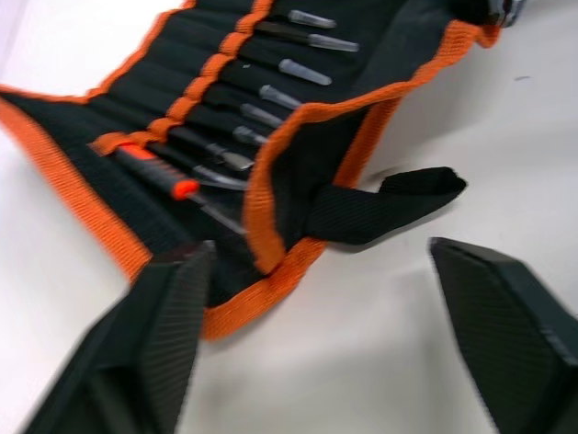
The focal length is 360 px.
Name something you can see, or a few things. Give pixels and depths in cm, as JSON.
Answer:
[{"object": "black strap", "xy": [383, 202], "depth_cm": 11.9}]

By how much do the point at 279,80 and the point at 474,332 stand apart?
130 mm

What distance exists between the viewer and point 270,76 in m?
0.166

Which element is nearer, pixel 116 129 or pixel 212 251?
pixel 212 251

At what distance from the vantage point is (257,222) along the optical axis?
102mm

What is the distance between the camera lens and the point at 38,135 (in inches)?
5.65

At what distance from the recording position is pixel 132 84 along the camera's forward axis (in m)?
0.190

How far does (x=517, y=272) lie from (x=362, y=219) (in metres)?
0.055

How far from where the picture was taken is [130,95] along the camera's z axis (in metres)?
0.185

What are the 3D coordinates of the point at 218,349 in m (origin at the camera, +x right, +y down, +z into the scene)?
(-0.023, 0.043, 0.118)

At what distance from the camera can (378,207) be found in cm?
11.9

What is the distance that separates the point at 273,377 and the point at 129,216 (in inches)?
2.79

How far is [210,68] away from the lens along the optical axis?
178 mm

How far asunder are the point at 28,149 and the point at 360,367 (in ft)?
0.472

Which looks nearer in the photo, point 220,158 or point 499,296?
point 499,296

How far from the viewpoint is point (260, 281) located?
4.71 inches

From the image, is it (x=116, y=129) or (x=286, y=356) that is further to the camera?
(x=116, y=129)

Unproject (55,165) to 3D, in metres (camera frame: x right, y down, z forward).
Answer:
(-0.088, -0.019, 0.135)
